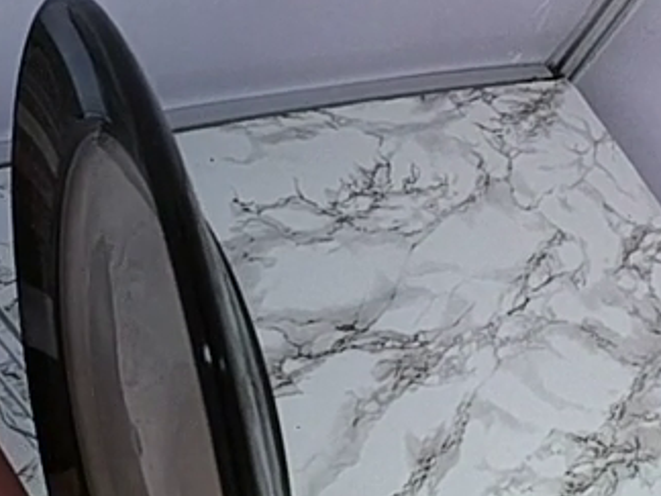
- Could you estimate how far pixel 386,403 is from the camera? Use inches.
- Roughly 17.9 inches.
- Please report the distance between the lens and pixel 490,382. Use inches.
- It's roughly 19.5 inches from the lens.
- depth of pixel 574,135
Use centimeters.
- The depth is 70.6 centimeters.
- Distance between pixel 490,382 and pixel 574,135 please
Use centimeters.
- Somewhere around 33.6 centimeters.
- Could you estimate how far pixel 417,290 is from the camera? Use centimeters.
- 51.5 centimeters or so.
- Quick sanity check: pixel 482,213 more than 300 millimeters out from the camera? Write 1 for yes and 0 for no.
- 1
